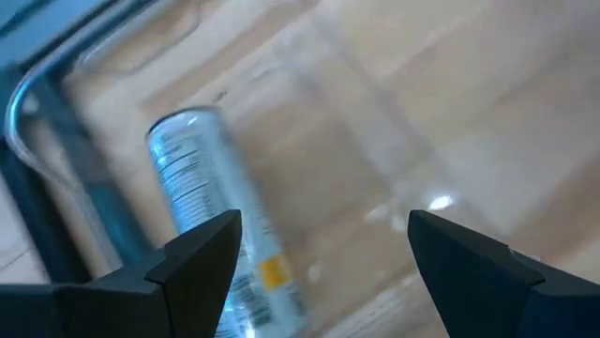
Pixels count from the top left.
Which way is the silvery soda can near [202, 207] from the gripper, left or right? left
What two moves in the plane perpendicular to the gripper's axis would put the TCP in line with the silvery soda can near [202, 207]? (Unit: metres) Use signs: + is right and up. -0.070, -0.027
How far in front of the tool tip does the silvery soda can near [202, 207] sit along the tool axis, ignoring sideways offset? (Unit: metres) 0.068
